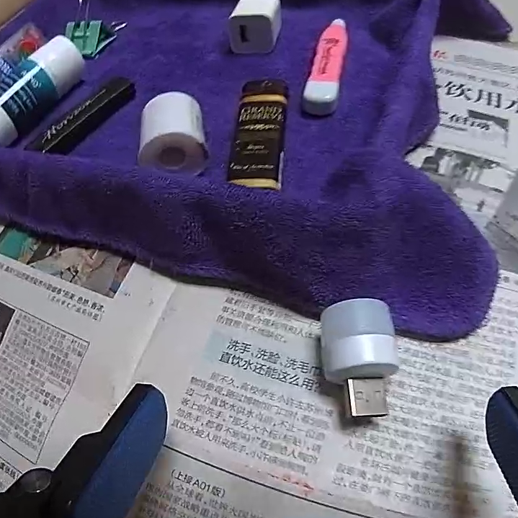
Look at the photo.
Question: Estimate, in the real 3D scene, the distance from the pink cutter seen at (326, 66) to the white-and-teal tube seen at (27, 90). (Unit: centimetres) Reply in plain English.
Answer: Estimated: 17.0 cm.

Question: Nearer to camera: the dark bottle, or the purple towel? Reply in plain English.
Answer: Going with the purple towel.

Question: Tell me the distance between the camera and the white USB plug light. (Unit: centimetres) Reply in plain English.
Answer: Roughly 12.4 cm.

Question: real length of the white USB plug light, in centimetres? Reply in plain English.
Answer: About 3.5 cm, I think.

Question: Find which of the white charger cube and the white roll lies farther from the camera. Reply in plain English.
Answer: That would be the white charger cube.

